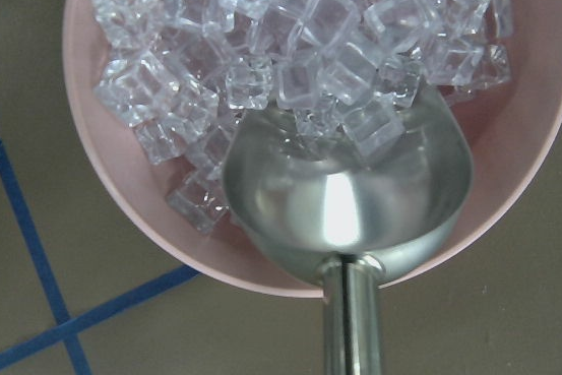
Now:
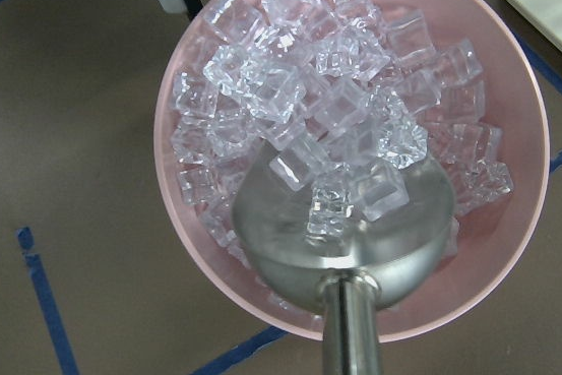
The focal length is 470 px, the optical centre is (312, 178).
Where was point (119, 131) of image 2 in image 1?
out of view
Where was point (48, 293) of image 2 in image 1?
[13, 181]
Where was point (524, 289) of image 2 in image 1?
[517, 229]
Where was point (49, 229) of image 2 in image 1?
[9, 111]
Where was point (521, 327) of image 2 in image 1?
[504, 269]
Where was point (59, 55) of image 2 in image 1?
out of view
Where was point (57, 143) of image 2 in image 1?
[9, 9]
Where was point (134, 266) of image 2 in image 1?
hidden
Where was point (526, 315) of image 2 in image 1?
[512, 257]
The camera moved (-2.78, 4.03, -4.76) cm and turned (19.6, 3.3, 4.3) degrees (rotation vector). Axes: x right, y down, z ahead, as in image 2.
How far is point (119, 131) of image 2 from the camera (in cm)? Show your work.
In image 1: out of view, so can't triangulate
Depth ≈ 37.5 cm
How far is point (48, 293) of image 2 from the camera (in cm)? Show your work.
In image 1: (13, 181)
Lens distortion: small
Corrected for the turn = (13, 181) rotated by (-19.6, -3.3, -4.3) degrees = (-44, 380)
Disparity in x = -44 − 48 = -92 px
Pixels from centre = -44 − 312 = -356 px
Depth = (focal length × move right − pixels from centre × move ahead) ÷ disparity = (470 × (-2.78) − (-356) × (-4.76)) ÷ (-92) = (-1306.6 − 1694.56) ÷ (-92) = -3001.16 ÷ (-92) = 32.6 cm
